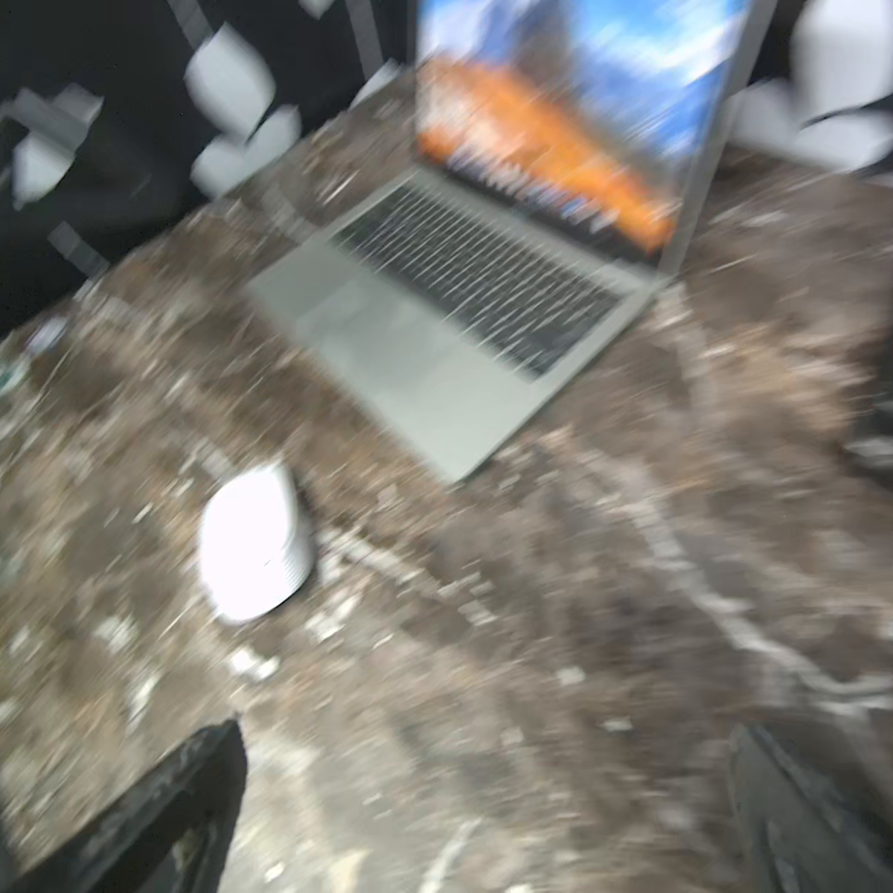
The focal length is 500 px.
in-plane offset from the tool axis to the silver laptop @ (x=464, y=289) ... Left 1.6 cm, up 2.1 cm.
the silver laptop @ (x=464, y=289) depth along approach from fingertips ... 36.2 cm.
